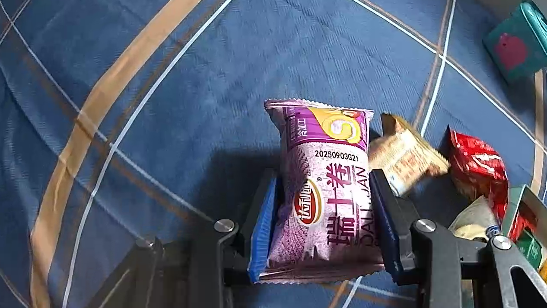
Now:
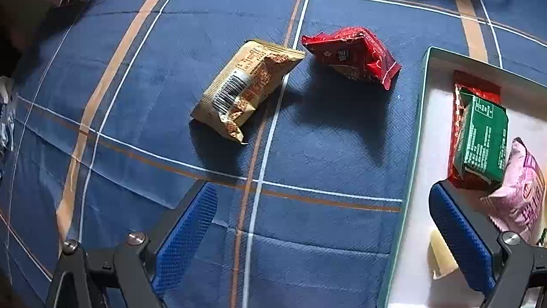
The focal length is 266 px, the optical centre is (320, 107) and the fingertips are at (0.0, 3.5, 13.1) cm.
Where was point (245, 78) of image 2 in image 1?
[402, 191]
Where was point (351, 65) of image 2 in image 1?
[473, 185]
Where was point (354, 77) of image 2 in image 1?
[465, 193]
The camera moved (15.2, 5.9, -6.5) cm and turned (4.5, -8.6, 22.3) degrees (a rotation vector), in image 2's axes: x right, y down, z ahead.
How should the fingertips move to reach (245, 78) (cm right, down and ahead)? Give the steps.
In image 1: (402, 191)
Lens distortion: small
Corrected for the turn = (402, 191) rotated by (-4.5, 8.6, -22.3) degrees = (483, 171)
Parallax in x = 483 − 245 = 238 px
Pixels from centre = 483 − 320 = 163 px
Depth = (focal length × move right − pixels from centre × move ahead) / parallax = (266 × 15.2 − 163 × (-6.5)) / 238 = (4043.2 − (-1059.5)) / 238 = 5102.7 / 238 = 21.4 cm
Right of the camera ≈ -6.3 cm
Down from the camera ≈ -2.4 cm
From the fingertips = (right, down, depth) − fingertips = (-6.3, -2.4, 21.4) − (0.0, 3.5, 13.1) = (-6.3, -5.9, 8.3) cm
If I closed now, would that point be between the fingertips? no
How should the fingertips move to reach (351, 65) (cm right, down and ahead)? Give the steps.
In image 1: (473, 185)
Lens distortion: too large to triangulate
Estimated depth ≈ 22.9 cm
Right of the camera = (x − centre x) × depth / focal length = (351 − 320) × 22.9 / 266 = 2.7 cm
Down from the camera = (y − centre y) × depth / focal length = (65 − 107) × 22.9 / 266 = -3.6 cm
From the fingertips = (right, down, depth) − fingertips = (2.7, -3.6, 22.9) − (0.0, 3.5, 13.1) = (2.7, -7.1, 9.8) cm
If I closed now, would that point be between the fingertips? no
